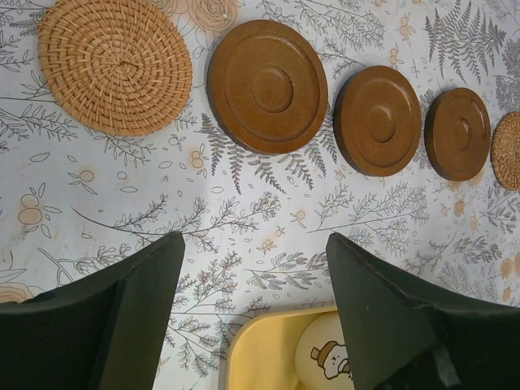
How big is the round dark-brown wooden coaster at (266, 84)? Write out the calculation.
Physical span ≈ 10.7 cm
Opposite edges: (266, 20), (266, 153)
Span in pixels = 153 − 20 = 133 px
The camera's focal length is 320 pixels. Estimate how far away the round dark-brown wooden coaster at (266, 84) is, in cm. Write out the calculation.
Depth = focal length × physical span / span in pixels = 320 × 10.7 / 133 = 25.7 cm
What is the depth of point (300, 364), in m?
0.284
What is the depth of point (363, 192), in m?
0.323
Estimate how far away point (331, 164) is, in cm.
30.3
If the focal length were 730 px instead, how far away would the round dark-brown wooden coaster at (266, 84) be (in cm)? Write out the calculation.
Depth = focal length × physical span / span in pixels = 730 × 10.7 / 133 = 58.7 cm
